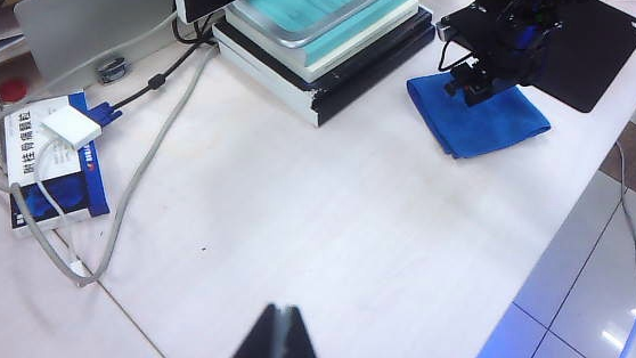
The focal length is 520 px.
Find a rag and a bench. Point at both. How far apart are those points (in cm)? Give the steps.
Rag: at (480, 115), depth ≈ 76.0 cm
Bench: at (334, 218), depth ≈ 62.9 cm
Gap in the image plane ≈ 24.7 cm
Depth gap = 76.0 − 62.9 = 13.1 cm
Distance = √(gap in the image plane² + depth gap²) = √(24.7² + 13.1²) = 28.0 cm
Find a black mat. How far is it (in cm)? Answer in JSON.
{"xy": [596, 53], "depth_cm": 89.8}
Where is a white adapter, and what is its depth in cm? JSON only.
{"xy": [71, 129], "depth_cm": 63.9}
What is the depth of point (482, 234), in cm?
63.4
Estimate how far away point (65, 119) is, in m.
0.650
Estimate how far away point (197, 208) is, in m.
0.623
